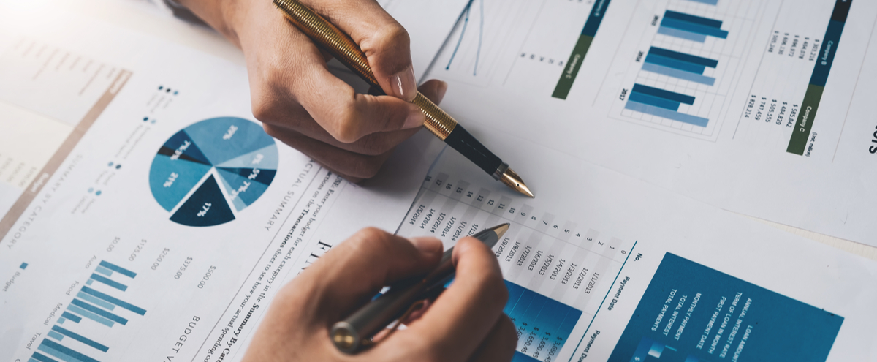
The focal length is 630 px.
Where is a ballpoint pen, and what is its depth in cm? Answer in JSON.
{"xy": [400, 299], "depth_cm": 38.7}
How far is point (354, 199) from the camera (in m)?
0.565
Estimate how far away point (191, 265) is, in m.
0.546
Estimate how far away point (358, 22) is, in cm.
49.8
